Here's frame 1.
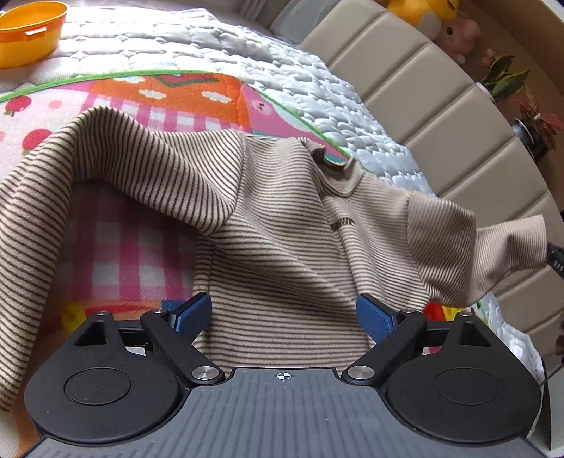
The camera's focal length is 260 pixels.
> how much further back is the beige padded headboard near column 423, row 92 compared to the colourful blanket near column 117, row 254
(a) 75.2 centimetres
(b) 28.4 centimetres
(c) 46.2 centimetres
(c) 46.2 centimetres
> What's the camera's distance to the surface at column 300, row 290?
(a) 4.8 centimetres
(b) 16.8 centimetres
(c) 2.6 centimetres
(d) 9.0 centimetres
(b) 16.8 centimetres
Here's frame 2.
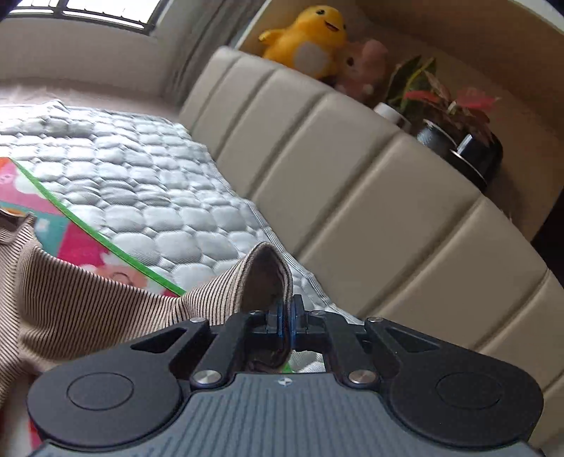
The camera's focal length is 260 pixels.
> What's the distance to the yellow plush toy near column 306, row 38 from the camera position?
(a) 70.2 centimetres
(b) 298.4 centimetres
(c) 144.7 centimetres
(a) 70.2 centimetres
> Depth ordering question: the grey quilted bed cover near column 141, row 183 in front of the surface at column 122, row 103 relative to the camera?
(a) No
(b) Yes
(b) Yes
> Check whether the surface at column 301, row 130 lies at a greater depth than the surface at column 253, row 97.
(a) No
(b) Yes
(a) No
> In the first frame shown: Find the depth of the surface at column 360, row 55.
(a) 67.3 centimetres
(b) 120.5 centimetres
(a) 67.3 centimetres
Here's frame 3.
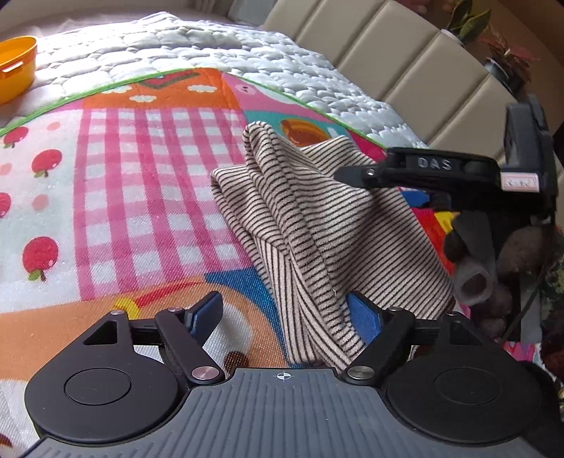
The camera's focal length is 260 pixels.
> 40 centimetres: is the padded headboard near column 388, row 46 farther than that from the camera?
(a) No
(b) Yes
(b) Yes
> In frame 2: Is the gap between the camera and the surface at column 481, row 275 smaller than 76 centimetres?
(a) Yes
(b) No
(a) Yes
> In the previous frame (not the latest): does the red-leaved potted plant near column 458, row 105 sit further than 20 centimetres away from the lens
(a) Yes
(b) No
(a) Yes
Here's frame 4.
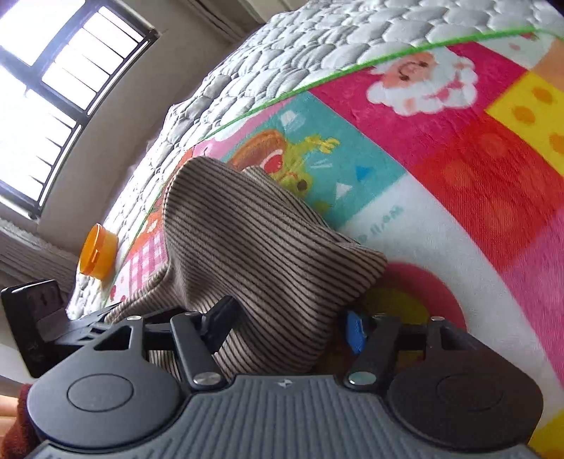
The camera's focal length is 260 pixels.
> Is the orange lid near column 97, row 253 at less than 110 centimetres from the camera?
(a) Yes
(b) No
(a) Yes
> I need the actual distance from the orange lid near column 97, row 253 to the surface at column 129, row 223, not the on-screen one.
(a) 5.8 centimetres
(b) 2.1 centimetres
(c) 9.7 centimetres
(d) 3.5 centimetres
(c) 9.7 centimetres
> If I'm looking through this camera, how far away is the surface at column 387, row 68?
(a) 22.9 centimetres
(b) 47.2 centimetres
(a) 22.9 centimetres
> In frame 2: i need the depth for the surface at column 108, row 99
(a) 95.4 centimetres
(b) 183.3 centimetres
(a) 95.4 centimetres
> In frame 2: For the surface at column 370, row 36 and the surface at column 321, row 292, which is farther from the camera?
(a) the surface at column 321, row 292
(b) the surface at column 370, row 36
(b) the surface at column 370, row 36
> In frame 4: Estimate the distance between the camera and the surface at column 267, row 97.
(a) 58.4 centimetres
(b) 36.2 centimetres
(b) 36.2 centimetres
